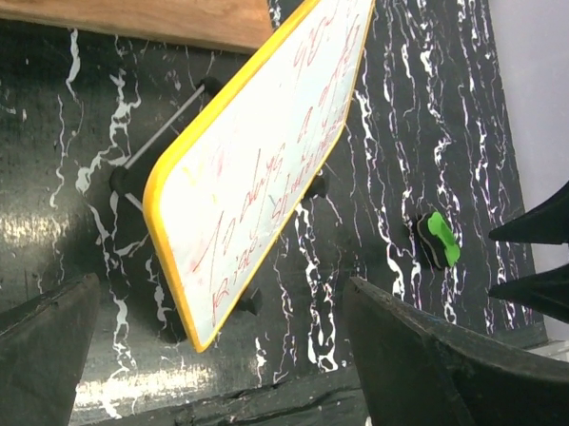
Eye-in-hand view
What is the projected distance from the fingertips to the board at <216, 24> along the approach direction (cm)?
33.4 cm
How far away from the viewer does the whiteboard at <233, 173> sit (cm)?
22.8 cm
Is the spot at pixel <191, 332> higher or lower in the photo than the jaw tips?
lower
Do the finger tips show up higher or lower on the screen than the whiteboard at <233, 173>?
lower
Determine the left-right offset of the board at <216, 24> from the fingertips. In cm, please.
0.6 cm left
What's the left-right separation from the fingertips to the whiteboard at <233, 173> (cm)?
0.7 cm right
